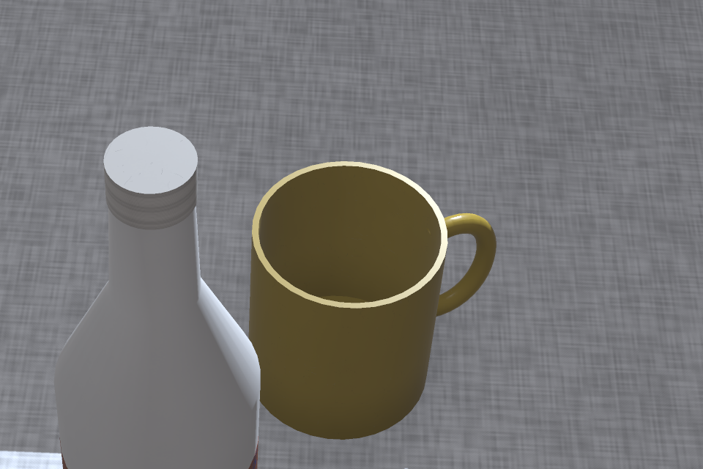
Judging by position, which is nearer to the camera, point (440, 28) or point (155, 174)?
point (155, 174)

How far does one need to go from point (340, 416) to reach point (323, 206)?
103mm

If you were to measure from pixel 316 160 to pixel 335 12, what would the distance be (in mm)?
127

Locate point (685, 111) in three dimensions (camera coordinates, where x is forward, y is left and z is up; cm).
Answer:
(102.6, -19.7, 7.2)

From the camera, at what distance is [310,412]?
33.15 inches

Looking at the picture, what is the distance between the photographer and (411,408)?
2.846ft

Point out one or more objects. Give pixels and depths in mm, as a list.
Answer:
- bottle [156, 332]: 596 mm

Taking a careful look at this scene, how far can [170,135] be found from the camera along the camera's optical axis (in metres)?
0.565

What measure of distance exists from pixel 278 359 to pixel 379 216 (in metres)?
0.090

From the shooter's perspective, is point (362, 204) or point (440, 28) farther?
point (440, 28)

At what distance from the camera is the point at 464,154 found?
99.1 centimetres

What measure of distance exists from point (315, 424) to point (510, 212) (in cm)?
18.8

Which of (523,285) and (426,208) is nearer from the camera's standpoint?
(426,208)

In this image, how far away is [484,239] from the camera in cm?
85.1

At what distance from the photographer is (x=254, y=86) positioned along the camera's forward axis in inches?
40.04

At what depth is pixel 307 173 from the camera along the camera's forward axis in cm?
83.3

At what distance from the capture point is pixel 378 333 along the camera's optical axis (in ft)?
2.612

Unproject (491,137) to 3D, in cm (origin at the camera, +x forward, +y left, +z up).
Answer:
(100.2, -8.1, 5.6)
